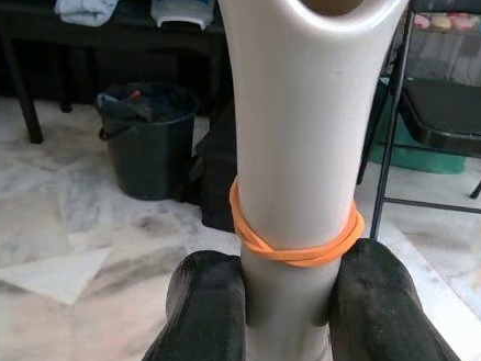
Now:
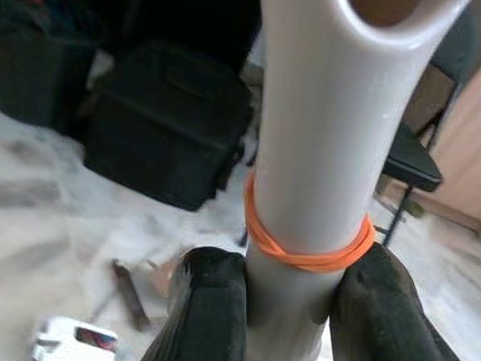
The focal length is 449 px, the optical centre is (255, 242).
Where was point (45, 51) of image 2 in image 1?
[152, 135]
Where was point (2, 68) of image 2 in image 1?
[122, 160]
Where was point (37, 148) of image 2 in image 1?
[163, 220]
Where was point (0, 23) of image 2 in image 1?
[114, 125]
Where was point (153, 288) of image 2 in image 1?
hidden
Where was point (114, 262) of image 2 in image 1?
hidden
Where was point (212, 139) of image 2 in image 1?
hidden
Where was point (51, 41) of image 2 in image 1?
[154, 125]
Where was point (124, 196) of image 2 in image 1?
hidden
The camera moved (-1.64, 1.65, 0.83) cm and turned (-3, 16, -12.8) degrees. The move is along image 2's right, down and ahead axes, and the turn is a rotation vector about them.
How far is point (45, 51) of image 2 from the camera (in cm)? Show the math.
In image 1: (152, 135)
Lens distortion: small
With the camera's turn undone = (152, 135) rotated by (3, -16, 12.8) degrees = (39, 59)
Parallax in y = 59 − 51 = 8 px, too small to triangulate
Depth by eye ≈ 100.2 cm
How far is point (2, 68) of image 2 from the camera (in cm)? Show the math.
In image 1: (122, 160)
Lens distortion: small
With the camera's turn undone = (122, 160) rotated by (3, -16, 12.8) degrees = (-4, 76)
Parallax in y = 76 − 68 = 8 px, too small to triangulate
Depth by eye ≈ 104.8 cm
